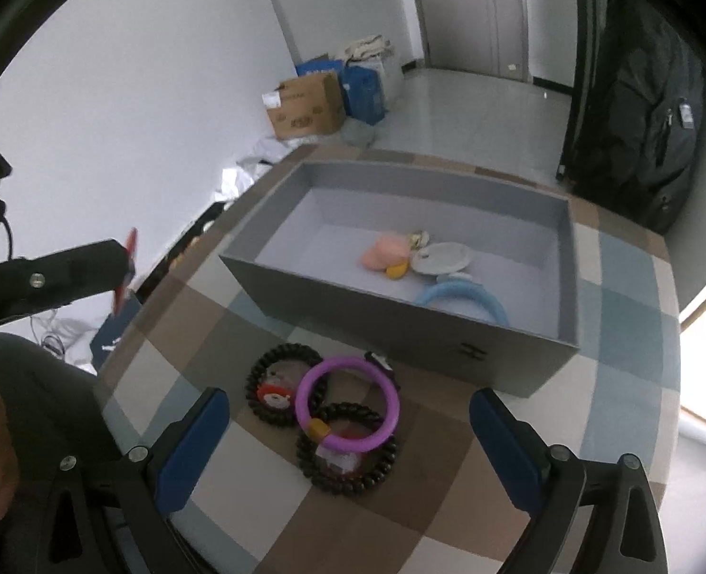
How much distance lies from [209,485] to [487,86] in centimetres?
225.4

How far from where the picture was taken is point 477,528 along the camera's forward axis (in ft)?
0.315

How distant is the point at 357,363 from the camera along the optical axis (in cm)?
14.5

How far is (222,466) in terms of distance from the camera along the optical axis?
0.138m

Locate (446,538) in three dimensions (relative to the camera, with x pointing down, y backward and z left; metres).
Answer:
(0.119, -0.097, -0.046)

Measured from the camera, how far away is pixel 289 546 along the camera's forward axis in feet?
0.344

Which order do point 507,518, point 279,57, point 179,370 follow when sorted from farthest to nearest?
point 279,57 → point 179,370 → point 507,518

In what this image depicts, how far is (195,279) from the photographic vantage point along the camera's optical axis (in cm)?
23.6

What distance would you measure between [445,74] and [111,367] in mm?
2472

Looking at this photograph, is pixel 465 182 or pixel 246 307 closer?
pixel 465 182

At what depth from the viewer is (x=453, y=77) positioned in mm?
1664

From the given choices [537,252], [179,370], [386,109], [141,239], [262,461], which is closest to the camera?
[262,461]

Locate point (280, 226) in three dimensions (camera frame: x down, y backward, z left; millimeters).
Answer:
(-42, -194, 50)

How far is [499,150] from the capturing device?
0.990 metres

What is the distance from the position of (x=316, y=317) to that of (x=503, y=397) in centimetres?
11.2

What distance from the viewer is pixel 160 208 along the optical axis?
834mm

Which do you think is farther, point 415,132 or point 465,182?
point 415,132

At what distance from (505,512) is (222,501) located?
15.5 centimetres

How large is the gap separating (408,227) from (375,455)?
0.152 metres

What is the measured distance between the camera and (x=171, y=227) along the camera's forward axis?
0.894m

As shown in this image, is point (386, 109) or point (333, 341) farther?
point (386, 109)

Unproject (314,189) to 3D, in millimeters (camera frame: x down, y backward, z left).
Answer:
(-75, -215, 29)

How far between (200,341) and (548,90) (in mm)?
2533
